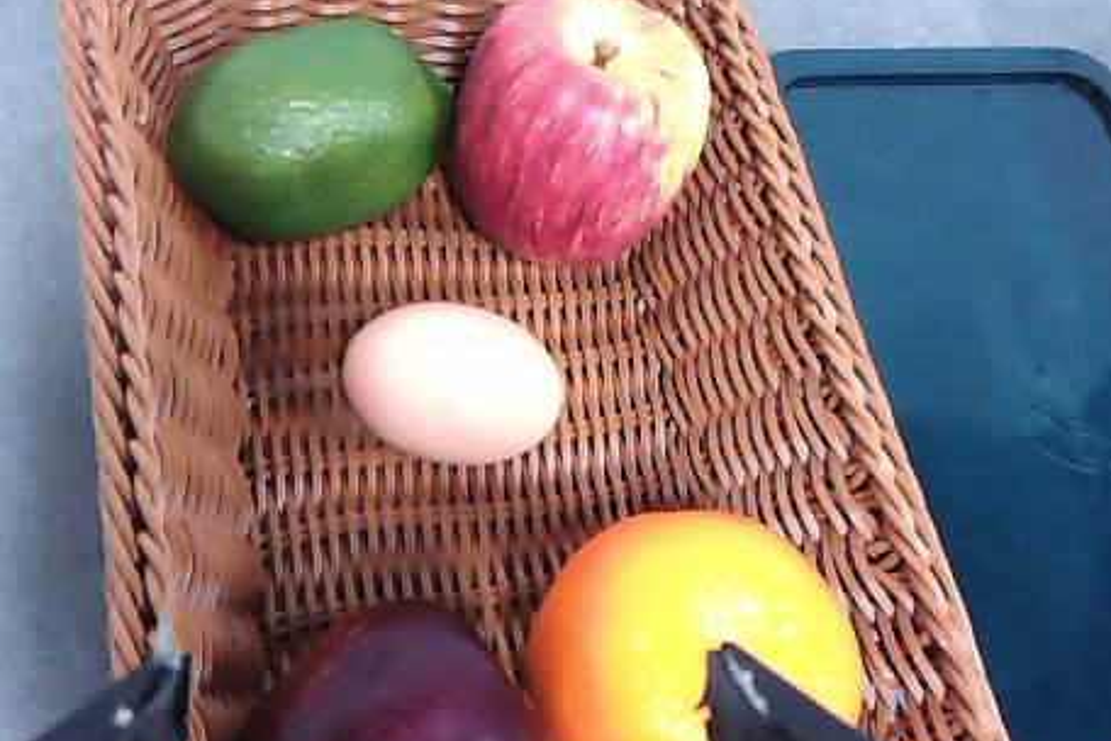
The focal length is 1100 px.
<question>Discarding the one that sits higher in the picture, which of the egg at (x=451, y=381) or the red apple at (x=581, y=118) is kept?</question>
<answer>The egg.</answer>
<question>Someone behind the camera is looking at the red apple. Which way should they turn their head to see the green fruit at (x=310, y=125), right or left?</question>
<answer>Left.</answer>
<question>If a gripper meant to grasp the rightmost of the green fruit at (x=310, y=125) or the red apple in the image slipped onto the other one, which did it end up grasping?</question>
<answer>The green fruit.</answer>
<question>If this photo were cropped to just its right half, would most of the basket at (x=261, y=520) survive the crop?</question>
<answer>No.</answer>
